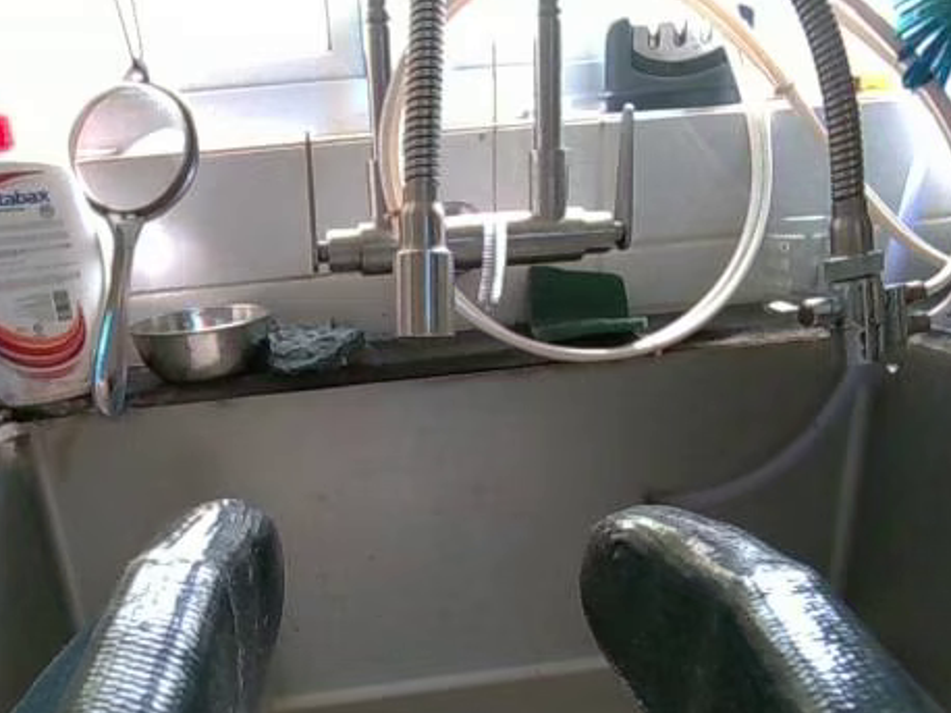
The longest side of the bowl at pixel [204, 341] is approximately 0.08 meters.
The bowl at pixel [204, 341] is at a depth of 0.48 meters.
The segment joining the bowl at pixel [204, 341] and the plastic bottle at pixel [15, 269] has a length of 0.11 meters.
